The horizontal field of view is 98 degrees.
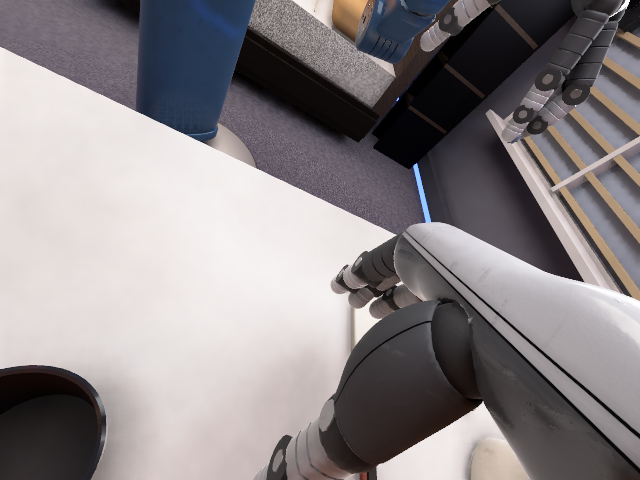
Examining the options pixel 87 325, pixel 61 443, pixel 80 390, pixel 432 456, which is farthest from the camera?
pixel 432 456

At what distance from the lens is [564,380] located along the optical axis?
0.202 feet

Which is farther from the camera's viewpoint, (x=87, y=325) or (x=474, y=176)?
(x=474, y=176)

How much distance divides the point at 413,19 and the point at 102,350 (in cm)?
67.3

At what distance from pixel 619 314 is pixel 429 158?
9.295 feet

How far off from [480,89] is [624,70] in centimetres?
79.7

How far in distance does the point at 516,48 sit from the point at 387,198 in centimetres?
127.8

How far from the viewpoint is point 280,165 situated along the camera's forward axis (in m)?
1.733

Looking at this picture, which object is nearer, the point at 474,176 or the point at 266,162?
the point at 266,162

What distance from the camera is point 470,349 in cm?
8.6

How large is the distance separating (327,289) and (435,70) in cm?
243.7

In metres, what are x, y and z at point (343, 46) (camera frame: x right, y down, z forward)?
(0.144, -1.183, 1.695)

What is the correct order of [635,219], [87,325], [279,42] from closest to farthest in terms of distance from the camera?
[87,325] < [635,219] < [279,42]

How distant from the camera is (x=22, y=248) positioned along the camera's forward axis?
0.877ft

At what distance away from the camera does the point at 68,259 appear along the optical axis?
0.282m

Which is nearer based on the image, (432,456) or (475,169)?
(432,456)

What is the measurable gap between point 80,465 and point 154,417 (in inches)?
2.10

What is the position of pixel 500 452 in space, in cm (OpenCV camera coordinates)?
(25.2, 29.7, 38.7)

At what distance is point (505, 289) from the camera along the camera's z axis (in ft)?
0.278

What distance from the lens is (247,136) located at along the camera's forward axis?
1.714m

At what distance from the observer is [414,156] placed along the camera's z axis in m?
2.559

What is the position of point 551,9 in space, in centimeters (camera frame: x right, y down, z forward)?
(141.0, -140.4, 168.8)

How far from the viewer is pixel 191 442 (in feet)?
0.847
